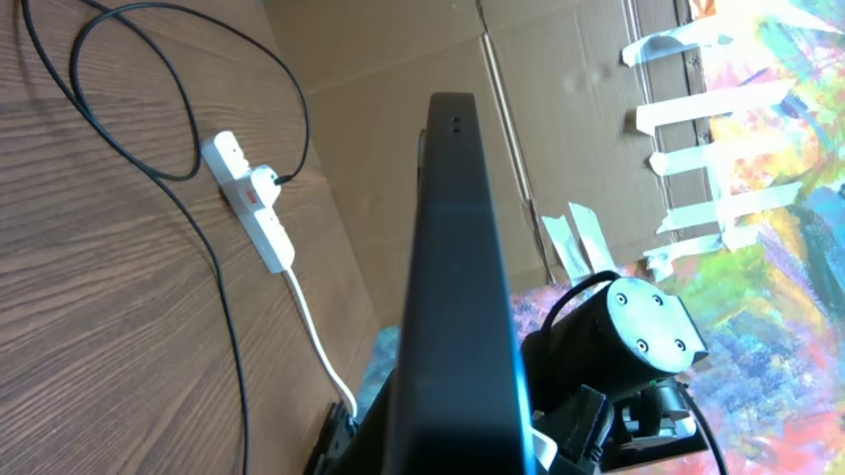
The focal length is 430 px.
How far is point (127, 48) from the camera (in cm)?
45.9
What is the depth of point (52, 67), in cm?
35.4
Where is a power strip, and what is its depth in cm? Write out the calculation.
Position in the image: (247, 184)
Opposite edges: (220, 133), (293, 257)
Size in the image = sqrt((293 - 220)^2 + (257 - 133)^2) = 144 px
Actual size ≈ 19.9 cm
Distance = focal length * actual size / size in the image = 430 * 19.9 / 144 = 59.4 cm
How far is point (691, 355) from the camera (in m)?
0.231
